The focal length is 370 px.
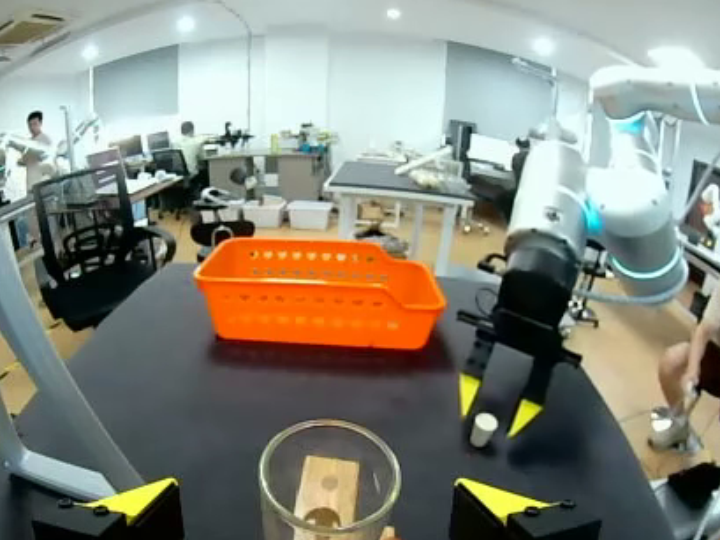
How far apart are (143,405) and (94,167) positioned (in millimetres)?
1453

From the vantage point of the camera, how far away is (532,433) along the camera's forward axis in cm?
32.8

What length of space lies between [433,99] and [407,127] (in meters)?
0.583

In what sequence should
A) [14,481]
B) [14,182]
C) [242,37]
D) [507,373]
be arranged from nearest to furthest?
[14,481]
[507,373]
[14,182]
[242,37]

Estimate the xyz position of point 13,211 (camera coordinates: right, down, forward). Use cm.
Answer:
(-245.1, -61.0, 183.5)

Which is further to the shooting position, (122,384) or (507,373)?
(507,373)

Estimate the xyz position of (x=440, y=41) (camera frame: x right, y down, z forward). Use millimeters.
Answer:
(1211, -3284, 4489)

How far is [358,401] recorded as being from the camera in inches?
13.99

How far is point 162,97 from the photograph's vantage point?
458.7 cm

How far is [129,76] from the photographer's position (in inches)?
173.51

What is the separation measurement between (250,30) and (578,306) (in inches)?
194.53

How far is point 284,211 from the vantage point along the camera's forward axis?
12.215ft

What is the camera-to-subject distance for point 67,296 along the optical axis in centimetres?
114.4

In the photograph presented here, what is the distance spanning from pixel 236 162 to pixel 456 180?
2.396 metres

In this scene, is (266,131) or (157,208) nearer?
(157,208)

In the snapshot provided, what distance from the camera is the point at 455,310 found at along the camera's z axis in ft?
1.861

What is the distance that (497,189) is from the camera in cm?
446.2

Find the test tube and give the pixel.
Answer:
(330, 516)
